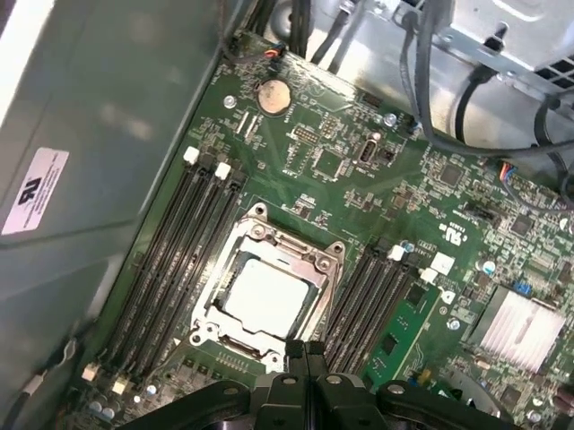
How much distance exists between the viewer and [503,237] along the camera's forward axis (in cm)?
23.2

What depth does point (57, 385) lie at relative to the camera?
0.716 feet

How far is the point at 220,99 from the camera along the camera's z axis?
0.722ft

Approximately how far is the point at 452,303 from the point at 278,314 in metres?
0.116

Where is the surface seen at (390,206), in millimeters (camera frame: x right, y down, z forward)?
(68, -8, 228)

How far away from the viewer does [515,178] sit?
22.8 cm

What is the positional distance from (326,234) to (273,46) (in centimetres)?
11.6

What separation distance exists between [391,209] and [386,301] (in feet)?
0.196

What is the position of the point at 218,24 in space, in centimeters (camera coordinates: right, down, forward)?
(-3.6, -10.6, 19.3)

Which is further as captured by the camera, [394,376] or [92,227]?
[394,376]

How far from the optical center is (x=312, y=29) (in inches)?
9.18

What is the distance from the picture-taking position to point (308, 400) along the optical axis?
11.0cm

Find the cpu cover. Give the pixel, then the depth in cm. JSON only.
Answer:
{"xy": [300, 241], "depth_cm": 22.4}

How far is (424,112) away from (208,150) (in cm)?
12.7

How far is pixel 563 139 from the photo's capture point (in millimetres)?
241

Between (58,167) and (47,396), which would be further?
(47,396)

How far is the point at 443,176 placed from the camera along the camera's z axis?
0.227m

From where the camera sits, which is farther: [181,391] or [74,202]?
[181,391]
